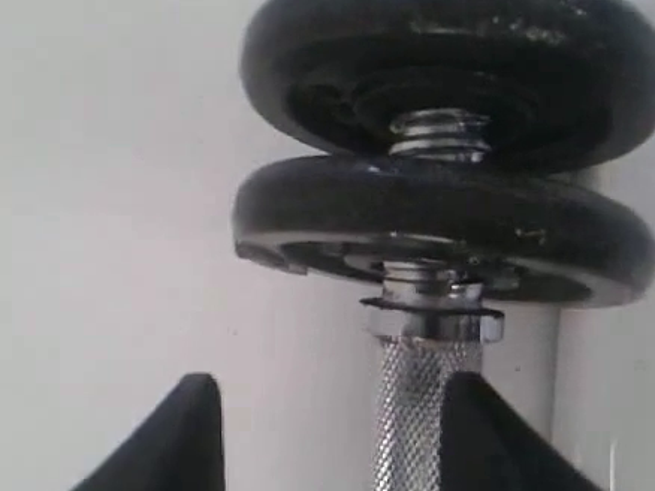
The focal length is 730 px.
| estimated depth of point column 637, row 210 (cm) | 21 |
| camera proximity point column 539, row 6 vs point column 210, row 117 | point column 539, row 6 |
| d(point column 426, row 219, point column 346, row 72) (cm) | 4 |
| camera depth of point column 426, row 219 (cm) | 12 |
